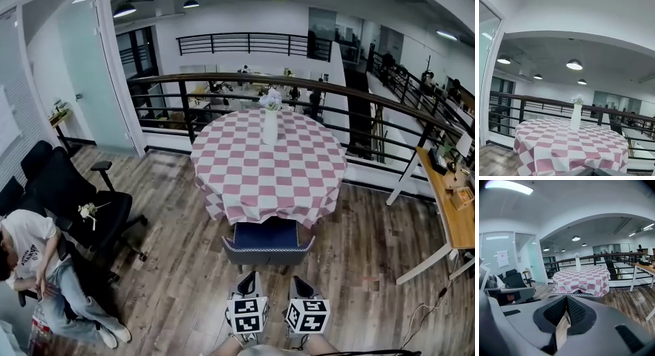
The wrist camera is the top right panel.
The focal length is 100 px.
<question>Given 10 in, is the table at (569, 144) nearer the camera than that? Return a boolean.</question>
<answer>False</answer>
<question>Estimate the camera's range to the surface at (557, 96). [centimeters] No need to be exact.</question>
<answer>Close to 637 cm.</answer>
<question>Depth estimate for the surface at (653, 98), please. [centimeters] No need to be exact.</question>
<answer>The depth is 512 cm.</answer>
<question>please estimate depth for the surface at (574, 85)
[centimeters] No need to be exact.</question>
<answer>Around 629 cm.</answer>
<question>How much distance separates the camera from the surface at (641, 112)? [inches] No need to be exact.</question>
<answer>About 207 in.</answer>
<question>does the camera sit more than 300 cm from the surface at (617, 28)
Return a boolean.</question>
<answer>False</answer>
